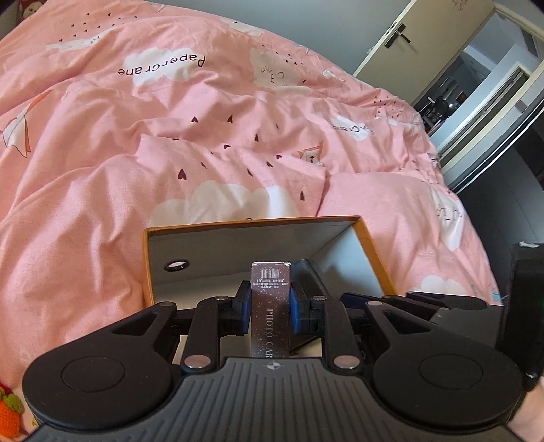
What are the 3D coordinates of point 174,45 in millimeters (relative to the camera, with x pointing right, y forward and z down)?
(-196, 382, -364)

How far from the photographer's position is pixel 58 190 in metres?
0.193

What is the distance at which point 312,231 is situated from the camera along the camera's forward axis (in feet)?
0.818

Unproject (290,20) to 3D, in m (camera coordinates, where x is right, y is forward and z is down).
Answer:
(0.119, 1.316, -1.419)

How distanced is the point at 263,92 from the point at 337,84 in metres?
0.484

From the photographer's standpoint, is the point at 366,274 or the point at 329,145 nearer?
the point at 366,274

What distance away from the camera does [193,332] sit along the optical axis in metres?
0.075

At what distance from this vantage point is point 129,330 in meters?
0.073

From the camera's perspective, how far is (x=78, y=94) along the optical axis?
257 mm

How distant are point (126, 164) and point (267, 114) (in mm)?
278

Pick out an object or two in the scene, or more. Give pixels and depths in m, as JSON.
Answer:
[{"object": "photo card box", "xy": [271, 306], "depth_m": 0.134}]

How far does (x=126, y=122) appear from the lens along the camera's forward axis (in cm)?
29.1

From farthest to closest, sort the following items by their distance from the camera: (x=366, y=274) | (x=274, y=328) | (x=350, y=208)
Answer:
1. (x=350, y=208)
2. (x=366, y=274)
3. (x=274, y=328)

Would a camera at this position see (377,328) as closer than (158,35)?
Yes

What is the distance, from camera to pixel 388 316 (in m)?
0.085

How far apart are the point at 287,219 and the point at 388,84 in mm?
2185

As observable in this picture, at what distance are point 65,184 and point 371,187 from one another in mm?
429

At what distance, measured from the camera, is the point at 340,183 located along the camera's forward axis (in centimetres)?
41.5
